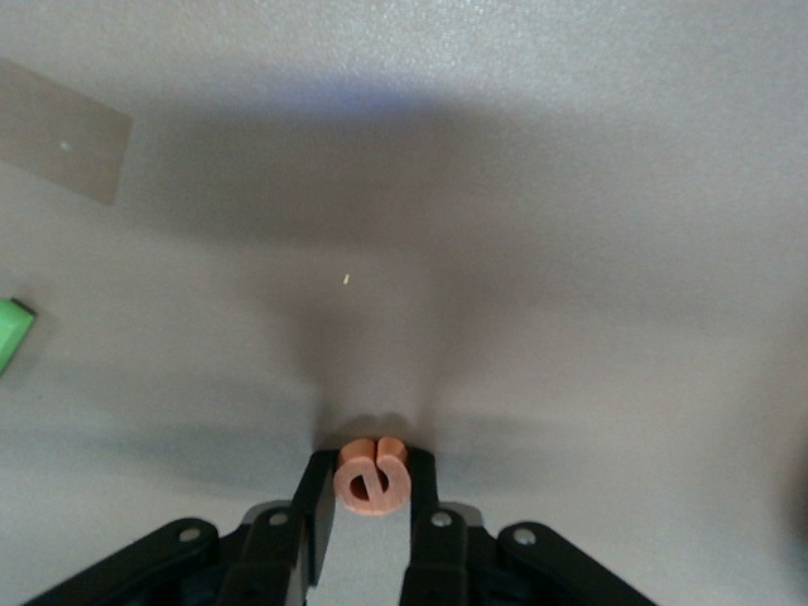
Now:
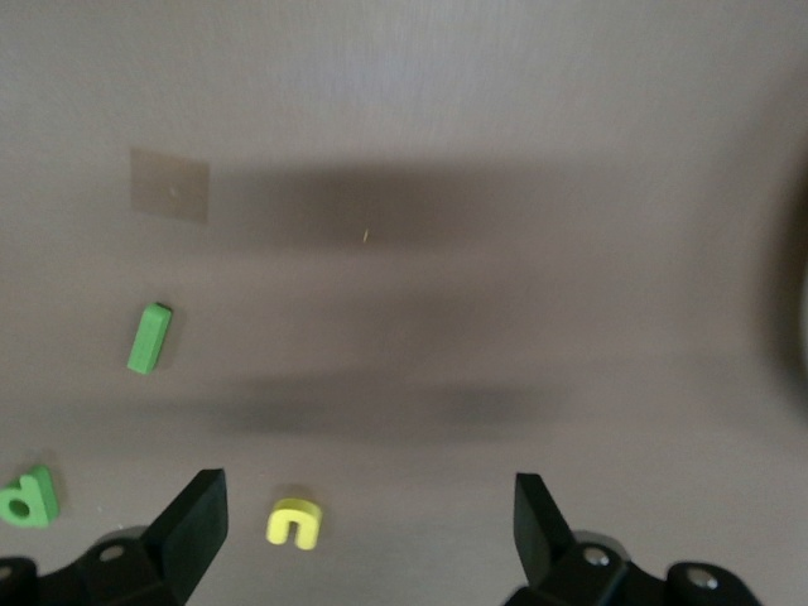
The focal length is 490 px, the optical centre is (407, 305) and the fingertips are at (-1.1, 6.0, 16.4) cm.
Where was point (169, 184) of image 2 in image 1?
[59, 131]
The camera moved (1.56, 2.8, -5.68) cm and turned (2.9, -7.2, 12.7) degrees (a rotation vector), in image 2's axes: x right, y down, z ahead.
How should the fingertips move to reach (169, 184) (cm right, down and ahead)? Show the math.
Match in image 1: (59, 131)
Lens distortion: small
With the camera's turn undone = (59, 131) rotated by (-2.9, 7.2, -12.7) degrees = (124, 237)
Parallax in y = 237 - 184 = 53 px
Pixels from centre = 237 - 305 = -68 px
Depth = (focal length * move down - pixels from centre * move ahead) / parallax = (490 * 2.8 - (-68) * (-5.68)) / 53 = (1372 - 386.24) / 53 = 985.76 / 53 = 18.6 cm
Right of the camera = (x - centre x) * depth / focal length = (169 - 407) * 18.6 / 490 = -9.0 cm
Down from the camera = (y - centre y) * depth / focal length = (184 - 305) * 18.6 / 490 = -4.6 cm
Offset = (right, down, depth) - fingertips = (-9.0, -4.6, 18.6) - (-1.1, 6.0, 16.4) = (-7.9, -10.6, 2.2) cm
Is that point where the fingertips would close? no
